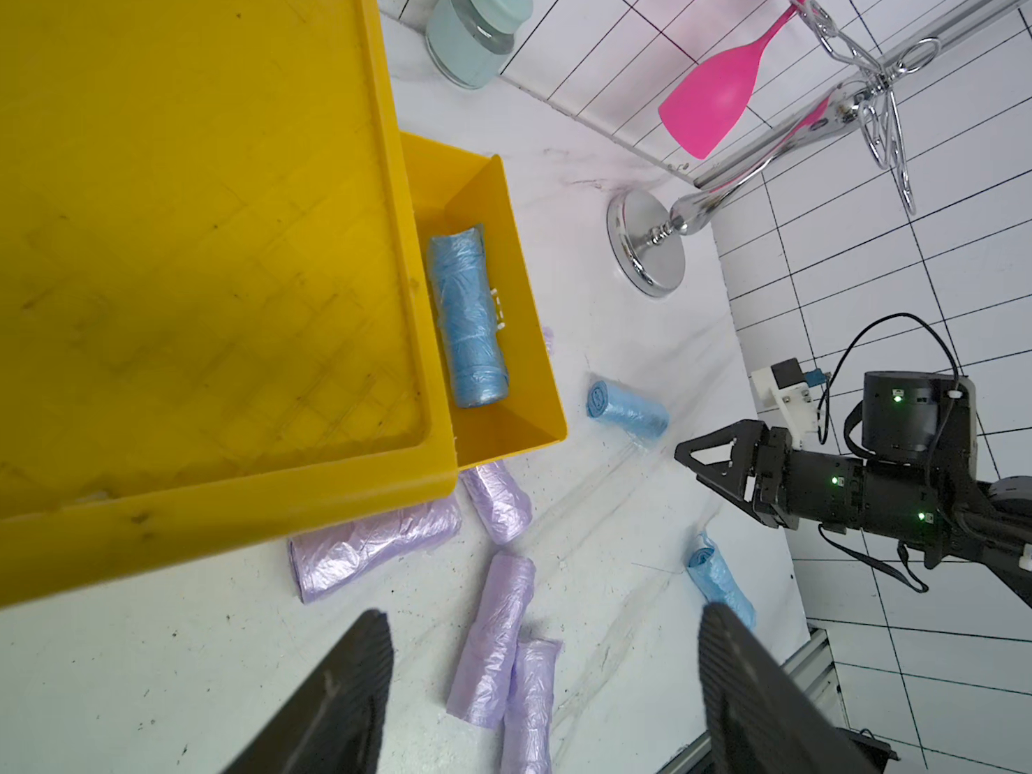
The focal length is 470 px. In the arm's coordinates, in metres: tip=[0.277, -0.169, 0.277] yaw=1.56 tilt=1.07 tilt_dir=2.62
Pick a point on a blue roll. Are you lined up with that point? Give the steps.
Blue roll: at (457, 263)
Spot straight below the gripper: (242, 591)
Error right in the image ≈ 0.063 m
Error up in the image ≈ 0.183 m
Image right, in the arm's axes = (cos(yaw), sin(yaw)) = (cos(1.56), sin(1.56)) = (0.011, 1.000)
Image up, in the arm's axes = (-sin(yaw), cos(yaw)) = (-1.000, 0.011)
Move = error right · image right + error up · image up = 0.063 · (0.011, 1.000) + 0.183 · (-1.000, 0.011) = (-0.182, 0.065) m
Target = tip + move = (0.277, -0.169) + (-0.182, 0.065) = (0.095, -0.104) m
Length of the move = √((-0.182)² + 0.065²) = 0.193 m
Lined up (within 0.02 m)? 0.193 ≥ 0.02, so no
